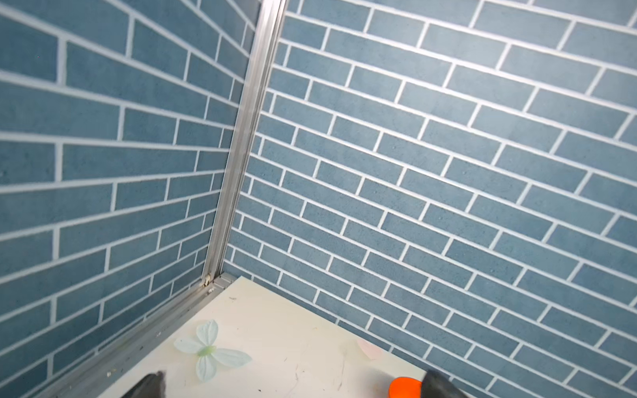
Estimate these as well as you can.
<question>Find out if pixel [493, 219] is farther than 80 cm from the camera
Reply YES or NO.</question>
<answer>NO</answer>
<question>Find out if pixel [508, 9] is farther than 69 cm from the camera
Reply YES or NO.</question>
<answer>NO</answer>
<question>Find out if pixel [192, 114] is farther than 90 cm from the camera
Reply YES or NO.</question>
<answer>NO</answer>
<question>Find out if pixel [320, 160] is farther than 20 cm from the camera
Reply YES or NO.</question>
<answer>YES</answer>
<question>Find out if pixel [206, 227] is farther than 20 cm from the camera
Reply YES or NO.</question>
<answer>YES</answer>
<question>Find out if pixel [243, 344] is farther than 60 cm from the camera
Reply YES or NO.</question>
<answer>NO</answer>
